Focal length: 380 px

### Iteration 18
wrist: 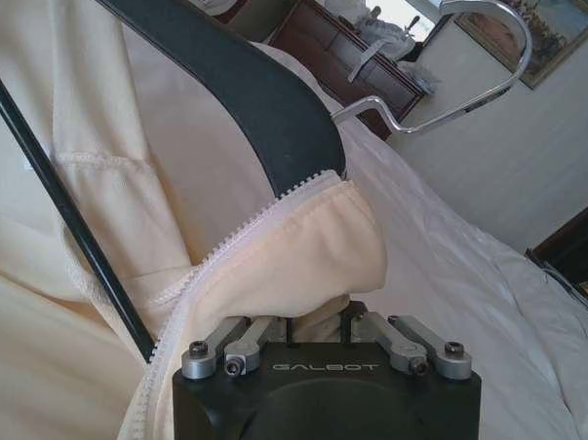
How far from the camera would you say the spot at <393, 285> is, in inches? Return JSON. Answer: {"result_in": 20.5}

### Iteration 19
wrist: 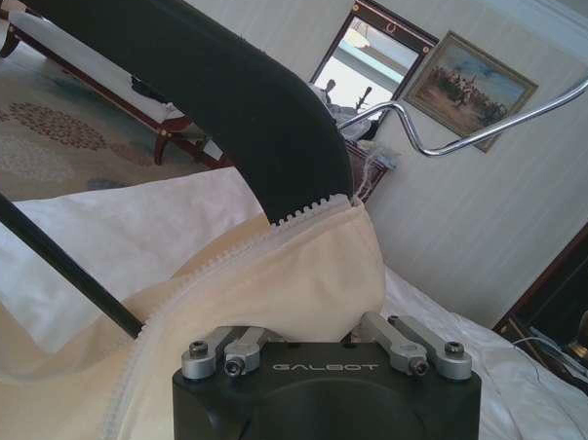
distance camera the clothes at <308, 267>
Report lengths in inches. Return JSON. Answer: {"result_in": 6.0}
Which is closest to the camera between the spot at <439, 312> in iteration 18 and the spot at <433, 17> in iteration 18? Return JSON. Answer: {"result": "spot at <439, 312> in iteration 18"}
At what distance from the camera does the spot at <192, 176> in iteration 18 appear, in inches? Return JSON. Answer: {"result_in": 16.1}
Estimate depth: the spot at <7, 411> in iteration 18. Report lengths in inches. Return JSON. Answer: {"result_in": 6.6}
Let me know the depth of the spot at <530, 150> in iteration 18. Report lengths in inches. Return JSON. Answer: {"result_in": 120.8}
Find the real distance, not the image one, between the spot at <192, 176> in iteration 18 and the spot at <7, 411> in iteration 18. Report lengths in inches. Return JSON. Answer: {"result_in": 10.8}
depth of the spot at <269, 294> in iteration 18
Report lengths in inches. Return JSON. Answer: {"result_in": 5.8}
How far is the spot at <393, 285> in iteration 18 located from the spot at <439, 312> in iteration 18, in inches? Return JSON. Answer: {"result_in": 3.5}
